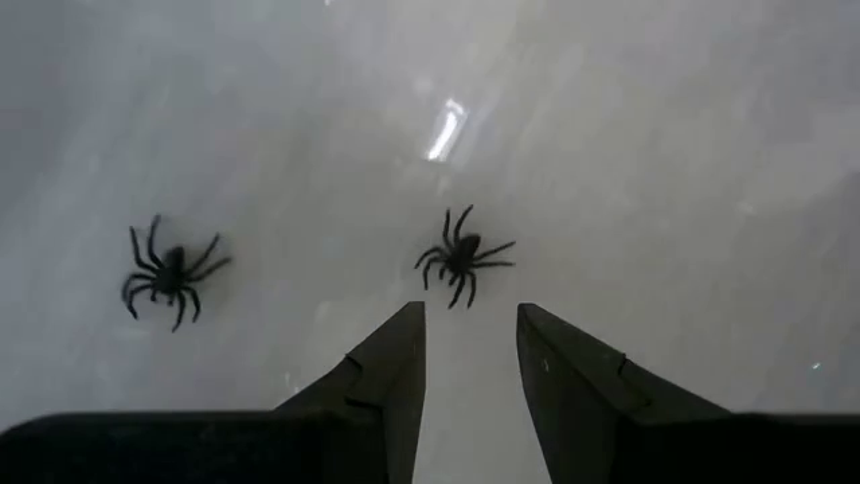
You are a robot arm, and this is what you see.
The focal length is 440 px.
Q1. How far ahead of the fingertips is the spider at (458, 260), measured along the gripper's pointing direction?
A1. 1.7in.

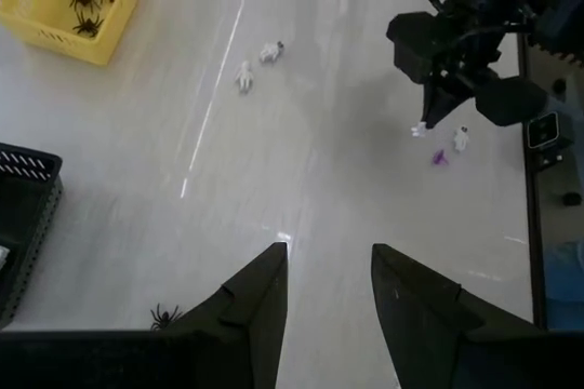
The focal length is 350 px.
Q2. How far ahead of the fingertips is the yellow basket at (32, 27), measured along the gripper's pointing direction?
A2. 10.2in.

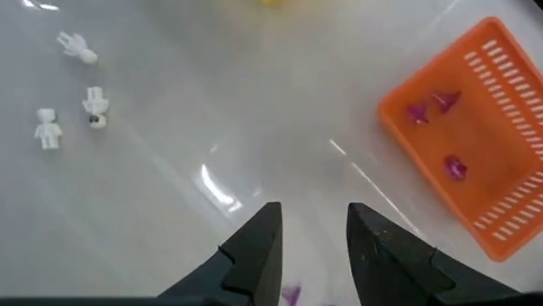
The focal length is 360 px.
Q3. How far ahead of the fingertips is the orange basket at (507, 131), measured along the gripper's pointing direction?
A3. 8.5in.

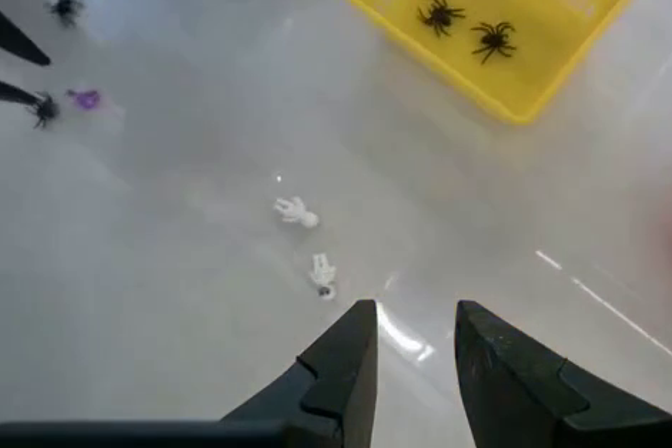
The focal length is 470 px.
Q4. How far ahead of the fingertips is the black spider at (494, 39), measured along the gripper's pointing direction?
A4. 10.5in.

